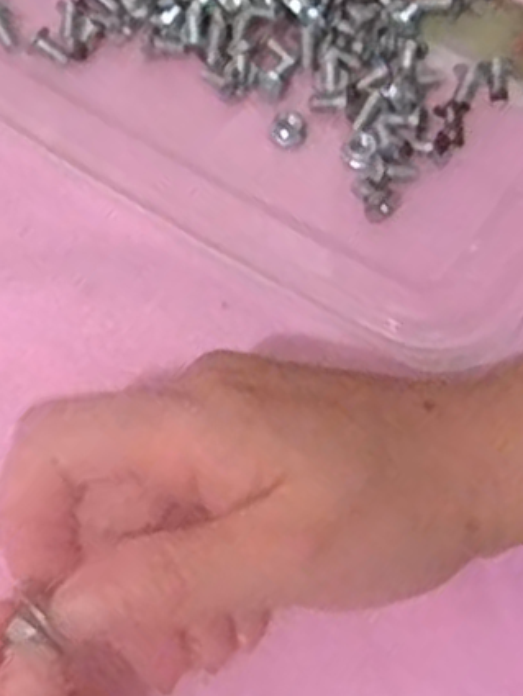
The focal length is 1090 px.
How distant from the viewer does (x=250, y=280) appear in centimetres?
31.8

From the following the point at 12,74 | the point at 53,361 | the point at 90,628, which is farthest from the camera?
the point at 12,74

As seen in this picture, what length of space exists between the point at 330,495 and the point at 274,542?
0.015 m

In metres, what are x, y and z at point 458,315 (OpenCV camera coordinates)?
(0.056, -0.010, 0.314)

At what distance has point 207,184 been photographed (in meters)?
0.329

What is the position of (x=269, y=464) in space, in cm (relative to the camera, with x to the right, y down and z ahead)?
(0.2, 2.4, 23.2)

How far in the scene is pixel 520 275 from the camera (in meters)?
0.319

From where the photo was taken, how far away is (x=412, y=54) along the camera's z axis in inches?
13.34

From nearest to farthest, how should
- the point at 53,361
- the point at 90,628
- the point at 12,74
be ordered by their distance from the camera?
1. the point at 90,628
2. the point at 53,361
3. the point at 12,74

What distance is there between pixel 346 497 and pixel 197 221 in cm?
11.9

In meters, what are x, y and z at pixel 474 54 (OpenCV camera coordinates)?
(0.069, -0.094, 0.346)

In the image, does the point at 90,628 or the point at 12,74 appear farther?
the point at 12,74

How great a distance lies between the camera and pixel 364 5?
34.5 cm

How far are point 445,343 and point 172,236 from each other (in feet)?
0.277

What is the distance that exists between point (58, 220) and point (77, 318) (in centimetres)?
3.4

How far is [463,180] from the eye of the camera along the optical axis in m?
0.328

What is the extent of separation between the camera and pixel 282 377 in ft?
0.803

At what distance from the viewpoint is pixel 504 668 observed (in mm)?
276

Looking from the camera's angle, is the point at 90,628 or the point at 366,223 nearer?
the point at 90,628

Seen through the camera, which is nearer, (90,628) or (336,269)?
(90,628)

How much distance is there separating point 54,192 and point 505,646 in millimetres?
178

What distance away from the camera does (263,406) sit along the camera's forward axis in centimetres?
23.5

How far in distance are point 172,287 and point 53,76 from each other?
8.7 centimetres
